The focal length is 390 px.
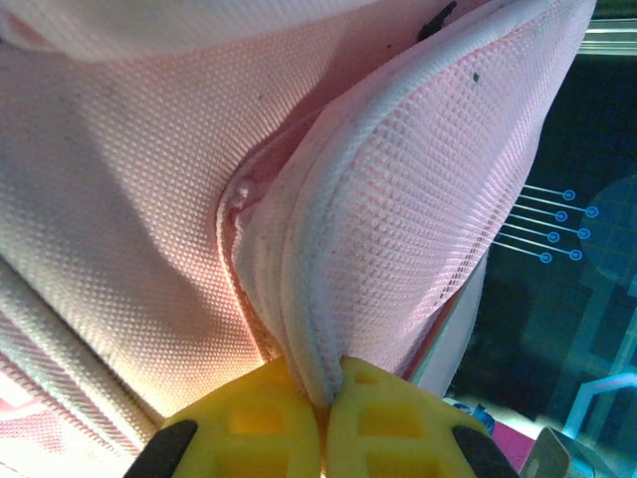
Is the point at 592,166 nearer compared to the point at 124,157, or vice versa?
the point at 124,157

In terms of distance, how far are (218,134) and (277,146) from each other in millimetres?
14

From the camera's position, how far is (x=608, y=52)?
618 mm

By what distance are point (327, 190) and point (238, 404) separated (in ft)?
0.137

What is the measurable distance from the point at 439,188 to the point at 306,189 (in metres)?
0.049

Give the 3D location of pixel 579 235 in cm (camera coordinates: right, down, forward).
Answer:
(43.2, -0.5, 63.4)

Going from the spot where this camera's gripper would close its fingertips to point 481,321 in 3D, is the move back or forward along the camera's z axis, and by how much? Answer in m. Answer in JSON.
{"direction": "forward", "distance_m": 0.620}

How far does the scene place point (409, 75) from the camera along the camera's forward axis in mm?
80

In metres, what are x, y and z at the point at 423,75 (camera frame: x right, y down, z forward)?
(0.022, -0.034, 0.081)

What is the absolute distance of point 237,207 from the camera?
0.086 m

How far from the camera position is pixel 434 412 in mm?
65

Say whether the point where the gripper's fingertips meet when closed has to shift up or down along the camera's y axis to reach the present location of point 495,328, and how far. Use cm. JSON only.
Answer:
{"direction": "down", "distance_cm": 12.9}

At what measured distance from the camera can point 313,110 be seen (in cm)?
9.2

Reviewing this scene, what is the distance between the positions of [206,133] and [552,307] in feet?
2.373

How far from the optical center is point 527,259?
676 mm

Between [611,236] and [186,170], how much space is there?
0.725 metres

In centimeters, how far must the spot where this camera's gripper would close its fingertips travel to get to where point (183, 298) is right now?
3.9

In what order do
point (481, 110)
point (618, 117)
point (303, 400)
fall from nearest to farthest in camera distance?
1. point (303, 400)
2. point (481, 110)
3. point (618, 117)

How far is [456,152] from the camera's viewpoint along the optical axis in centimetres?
10.4

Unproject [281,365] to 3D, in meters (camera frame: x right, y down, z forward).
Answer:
(-0.008, 0.027, 0.083)

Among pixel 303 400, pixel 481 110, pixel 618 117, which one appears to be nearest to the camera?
pixel 303 400

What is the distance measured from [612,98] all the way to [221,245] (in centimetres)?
76.1

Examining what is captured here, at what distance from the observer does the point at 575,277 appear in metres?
0.634

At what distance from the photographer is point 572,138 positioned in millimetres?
646

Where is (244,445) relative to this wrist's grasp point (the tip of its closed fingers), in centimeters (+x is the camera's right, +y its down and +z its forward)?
(-1.2, -0.3, -3.5)

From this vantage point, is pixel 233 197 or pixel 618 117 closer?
pixel 233 197

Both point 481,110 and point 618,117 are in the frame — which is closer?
point 481,110
